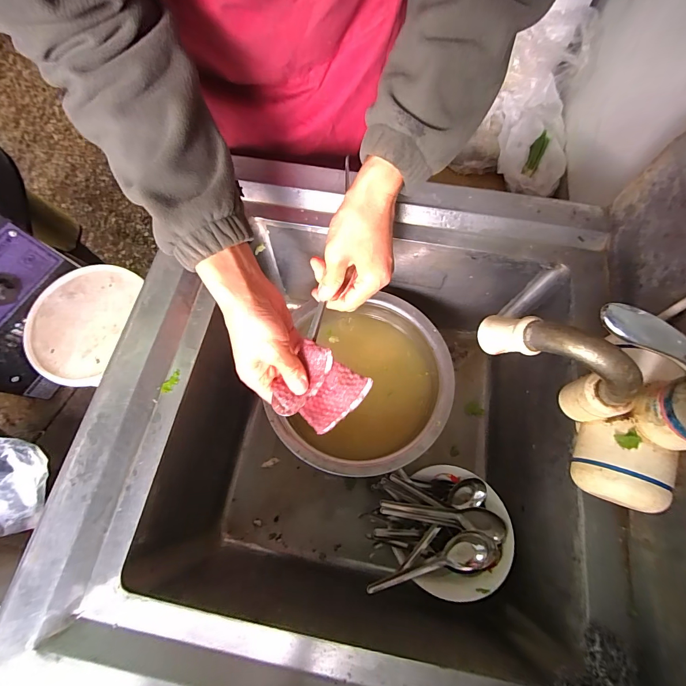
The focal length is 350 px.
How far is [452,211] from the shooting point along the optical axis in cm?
44.9

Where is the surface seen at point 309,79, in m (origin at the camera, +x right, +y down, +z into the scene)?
(-0.044, -0.347, 0.459)

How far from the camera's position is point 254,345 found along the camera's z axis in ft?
1.159

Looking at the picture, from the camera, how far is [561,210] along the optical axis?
0.444 metres

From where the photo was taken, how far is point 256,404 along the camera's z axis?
1.997ft

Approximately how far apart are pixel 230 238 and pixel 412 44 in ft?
0.780

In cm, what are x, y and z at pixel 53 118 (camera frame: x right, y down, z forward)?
(-128.1, -99.5, 154.4)

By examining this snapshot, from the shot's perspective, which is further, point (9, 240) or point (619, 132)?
point (619, 132)

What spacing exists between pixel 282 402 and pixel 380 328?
25.0cm

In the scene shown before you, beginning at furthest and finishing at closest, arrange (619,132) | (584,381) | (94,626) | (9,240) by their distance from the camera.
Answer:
1. (619,132)
2. (9,240)
3. (94,626)
4. (584,381)

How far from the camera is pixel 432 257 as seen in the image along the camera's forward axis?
1.566 ft

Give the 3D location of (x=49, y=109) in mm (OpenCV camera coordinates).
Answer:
(-1316, -1048, 1561)

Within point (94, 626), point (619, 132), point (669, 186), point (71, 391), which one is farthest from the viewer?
point (71, 391)

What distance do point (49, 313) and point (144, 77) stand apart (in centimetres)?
48.6

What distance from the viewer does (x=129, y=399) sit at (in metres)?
0.365

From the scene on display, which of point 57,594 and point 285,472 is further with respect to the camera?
point 285,472

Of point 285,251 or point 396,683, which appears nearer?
point 396,683

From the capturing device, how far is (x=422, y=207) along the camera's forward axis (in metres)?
0.448

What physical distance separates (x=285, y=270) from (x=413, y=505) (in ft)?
1.327

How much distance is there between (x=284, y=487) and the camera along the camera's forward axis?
576 mm

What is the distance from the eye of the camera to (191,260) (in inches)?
13.01

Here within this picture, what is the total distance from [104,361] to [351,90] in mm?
552

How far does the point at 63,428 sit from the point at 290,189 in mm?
658
